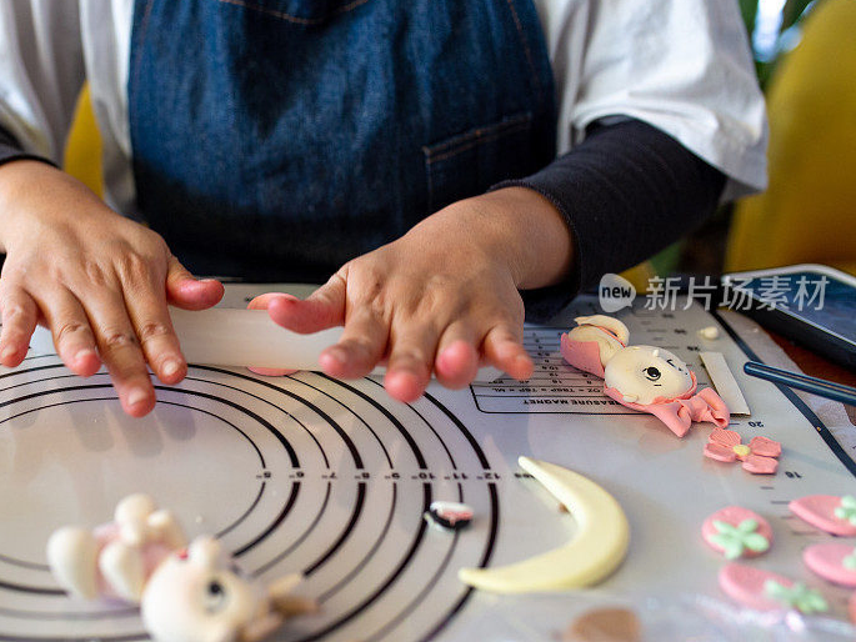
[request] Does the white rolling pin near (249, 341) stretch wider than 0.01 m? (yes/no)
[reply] yes
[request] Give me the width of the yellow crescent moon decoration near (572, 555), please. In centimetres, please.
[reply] Roughly 5.4 cm.
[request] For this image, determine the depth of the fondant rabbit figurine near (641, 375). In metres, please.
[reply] About 0.515 m.
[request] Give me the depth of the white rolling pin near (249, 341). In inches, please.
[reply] The white rolling pin near (249, 341) sits about 20.9 in away.
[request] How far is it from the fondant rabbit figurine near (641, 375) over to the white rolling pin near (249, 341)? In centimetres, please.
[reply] approx 18.5 cm
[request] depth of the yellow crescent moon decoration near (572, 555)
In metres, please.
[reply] The yellow crescent moon decoration near (572, 555) sits about 0.407 m away.
